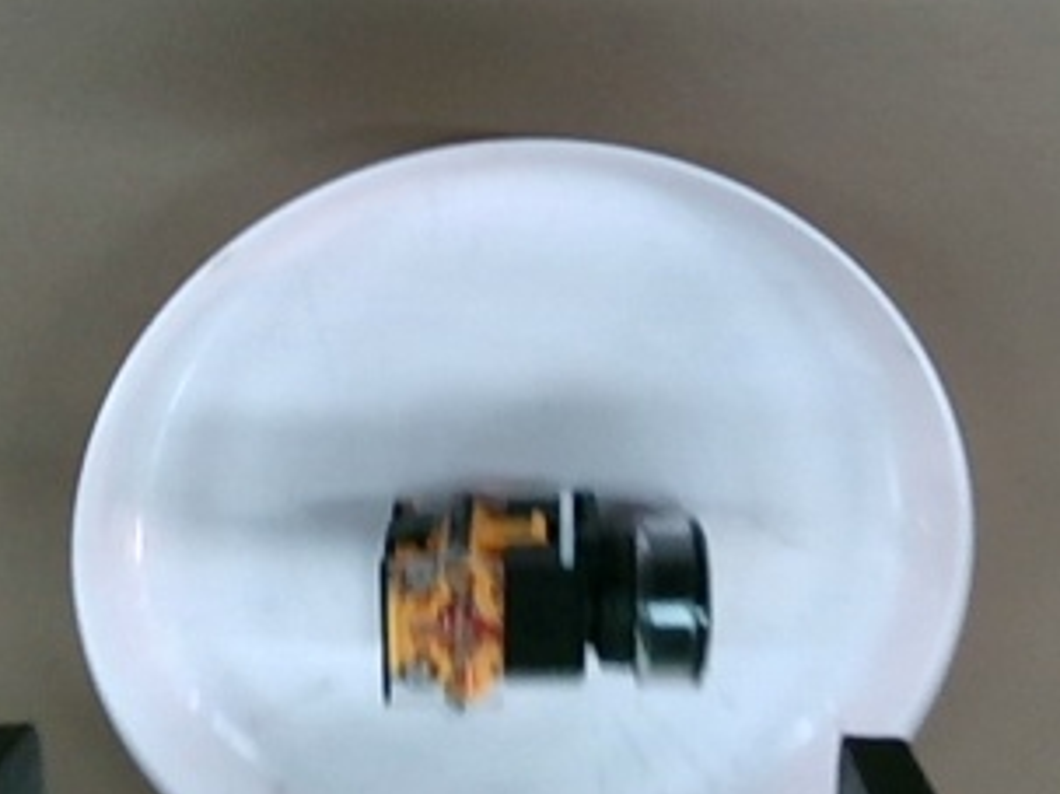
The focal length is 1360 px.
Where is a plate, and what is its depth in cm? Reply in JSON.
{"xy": [498, 320], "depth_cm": 28.0}
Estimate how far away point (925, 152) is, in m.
0.277
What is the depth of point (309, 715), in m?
0.306
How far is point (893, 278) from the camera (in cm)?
28.5
